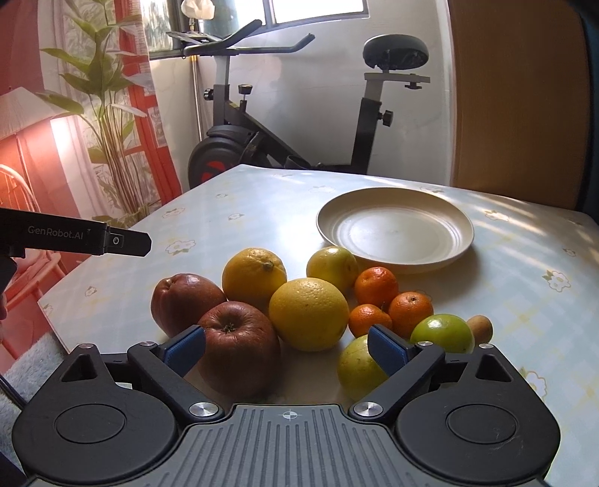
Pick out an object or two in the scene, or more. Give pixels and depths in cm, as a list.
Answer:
- cream plate (395, 234): 32.8 cm
- red apple (239, 348): 16.0 cm
- yellow-green fruit (331, 264): 24.1 cm
- small tan fruit (479, 328): 17.4 cm
- exercise bike (263, 135): 96.2 cm
- leaf-printed curtain (93, 112): 56.7 cm

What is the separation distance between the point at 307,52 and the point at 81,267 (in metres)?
1.14

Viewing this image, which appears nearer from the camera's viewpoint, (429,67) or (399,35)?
(399,35)

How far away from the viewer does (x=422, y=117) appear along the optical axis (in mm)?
896

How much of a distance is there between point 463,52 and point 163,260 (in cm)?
61.7

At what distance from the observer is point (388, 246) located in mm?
312

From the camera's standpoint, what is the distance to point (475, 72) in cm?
33.1

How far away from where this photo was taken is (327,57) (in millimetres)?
920

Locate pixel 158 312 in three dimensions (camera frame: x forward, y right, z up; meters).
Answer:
(0.213, -0.107, -0.041)

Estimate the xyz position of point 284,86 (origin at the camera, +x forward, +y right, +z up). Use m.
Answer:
(1.074, -0.013, 0.787)

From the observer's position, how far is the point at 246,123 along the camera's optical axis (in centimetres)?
96.6

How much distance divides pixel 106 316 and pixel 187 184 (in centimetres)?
116.6

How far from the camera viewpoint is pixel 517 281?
0.23m

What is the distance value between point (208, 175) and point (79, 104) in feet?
2.25

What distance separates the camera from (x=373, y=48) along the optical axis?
543mm

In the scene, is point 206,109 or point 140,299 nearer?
point 140,299

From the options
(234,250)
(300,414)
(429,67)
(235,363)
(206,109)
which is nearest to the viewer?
(300,414)

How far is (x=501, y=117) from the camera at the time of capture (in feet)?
1.16
